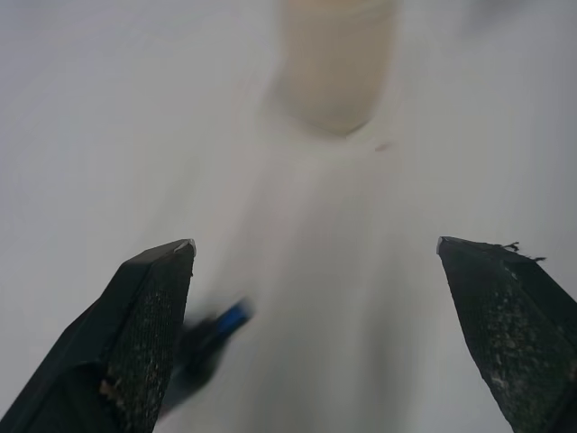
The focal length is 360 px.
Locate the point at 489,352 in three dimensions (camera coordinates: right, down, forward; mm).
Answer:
(44, 30, 78)

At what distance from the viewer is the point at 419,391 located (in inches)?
5.67

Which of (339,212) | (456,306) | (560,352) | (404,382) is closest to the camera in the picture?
(560,352)

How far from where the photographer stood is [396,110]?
213 mm

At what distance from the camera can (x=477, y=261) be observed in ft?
0.271

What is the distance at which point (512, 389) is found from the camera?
0.071m

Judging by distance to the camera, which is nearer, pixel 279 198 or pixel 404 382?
pixel 404 382

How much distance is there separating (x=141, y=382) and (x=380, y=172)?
0.535 feet

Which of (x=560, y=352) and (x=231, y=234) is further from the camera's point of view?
(x=231, y=234)

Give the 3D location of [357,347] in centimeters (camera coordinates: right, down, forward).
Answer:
(3.1, 5.8, 16.0)

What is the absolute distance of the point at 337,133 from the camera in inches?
8.38

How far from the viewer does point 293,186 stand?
20.2cm

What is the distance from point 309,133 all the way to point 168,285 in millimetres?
155

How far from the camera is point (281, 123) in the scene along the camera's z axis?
22.2cm

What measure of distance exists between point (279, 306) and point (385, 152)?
0.341 ft

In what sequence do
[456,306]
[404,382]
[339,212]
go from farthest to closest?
[339,212] → [404,382] → [456,306]

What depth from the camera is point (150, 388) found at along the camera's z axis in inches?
2.80

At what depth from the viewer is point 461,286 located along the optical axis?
0.091m

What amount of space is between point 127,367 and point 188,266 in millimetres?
39

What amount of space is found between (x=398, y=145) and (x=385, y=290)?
0.281 ft

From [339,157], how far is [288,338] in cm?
10.4

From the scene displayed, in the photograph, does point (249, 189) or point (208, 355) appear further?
point (249, 189)

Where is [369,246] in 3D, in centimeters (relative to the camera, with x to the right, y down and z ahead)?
(4.0, 1.4, 18.0)
